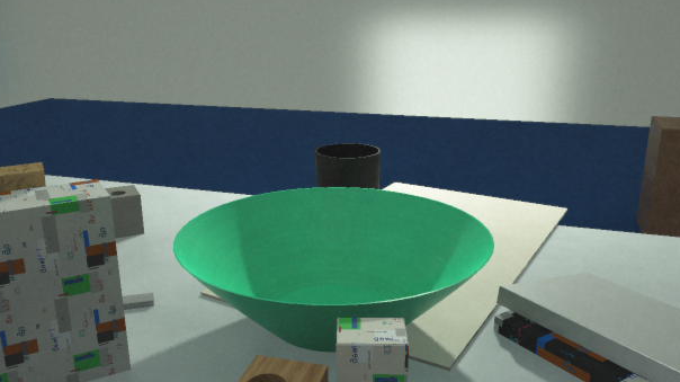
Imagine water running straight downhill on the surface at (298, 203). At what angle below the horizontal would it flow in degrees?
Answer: 49
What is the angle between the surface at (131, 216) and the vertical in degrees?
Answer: 0
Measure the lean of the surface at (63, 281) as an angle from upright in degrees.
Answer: 0
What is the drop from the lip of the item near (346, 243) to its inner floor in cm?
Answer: 7
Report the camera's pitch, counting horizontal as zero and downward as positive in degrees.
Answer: 17
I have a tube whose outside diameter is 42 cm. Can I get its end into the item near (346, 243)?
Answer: no
